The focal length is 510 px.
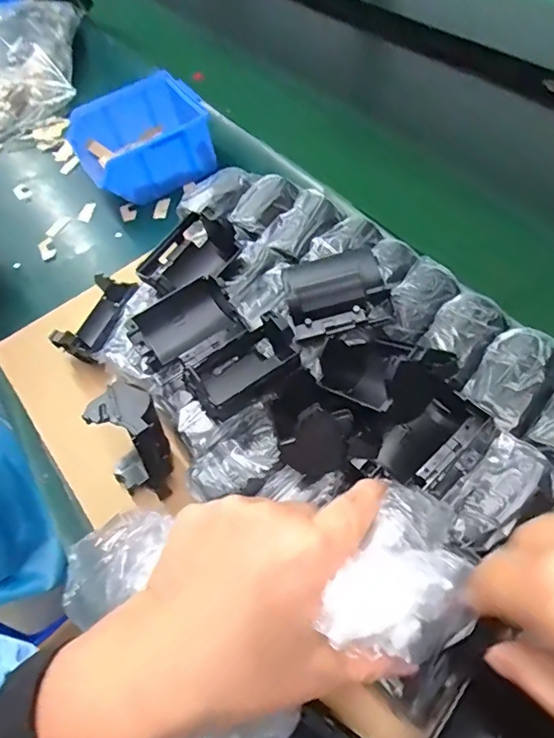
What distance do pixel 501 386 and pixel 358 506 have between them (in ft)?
0.467

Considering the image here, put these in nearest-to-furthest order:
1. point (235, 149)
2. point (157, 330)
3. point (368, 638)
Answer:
point (368, 638), point (157, 330), point (235, 149)

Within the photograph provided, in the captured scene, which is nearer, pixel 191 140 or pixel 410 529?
pixel 410 529

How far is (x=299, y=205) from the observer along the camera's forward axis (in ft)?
1.394

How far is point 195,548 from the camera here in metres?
0.203

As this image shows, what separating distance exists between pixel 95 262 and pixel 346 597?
0.441 m

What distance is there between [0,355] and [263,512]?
1.088ft

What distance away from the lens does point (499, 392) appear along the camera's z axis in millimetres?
307

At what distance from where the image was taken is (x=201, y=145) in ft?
1.715

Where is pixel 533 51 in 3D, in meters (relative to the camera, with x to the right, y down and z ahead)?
(0.422, -0.522, 0.834)

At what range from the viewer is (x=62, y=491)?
0.369m

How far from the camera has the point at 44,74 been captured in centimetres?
65.5

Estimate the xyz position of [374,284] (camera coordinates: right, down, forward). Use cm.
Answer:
(6.3, -5.5, 32.8)

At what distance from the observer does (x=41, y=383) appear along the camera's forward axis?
45.6 centimetres

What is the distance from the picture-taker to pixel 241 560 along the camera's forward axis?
194 mm

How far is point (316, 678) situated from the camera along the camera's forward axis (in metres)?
0.196

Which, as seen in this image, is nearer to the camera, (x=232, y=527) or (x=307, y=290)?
(x=232, y=527)

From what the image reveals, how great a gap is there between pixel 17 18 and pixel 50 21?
0.047 meters

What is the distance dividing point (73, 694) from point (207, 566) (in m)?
0.063

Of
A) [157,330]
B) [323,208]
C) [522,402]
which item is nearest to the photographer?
[522,402]

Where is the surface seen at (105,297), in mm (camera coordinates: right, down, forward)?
(-150, -62, 443)

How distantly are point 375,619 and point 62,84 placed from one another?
2.406 feet

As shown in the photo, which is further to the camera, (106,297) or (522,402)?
(106,297)
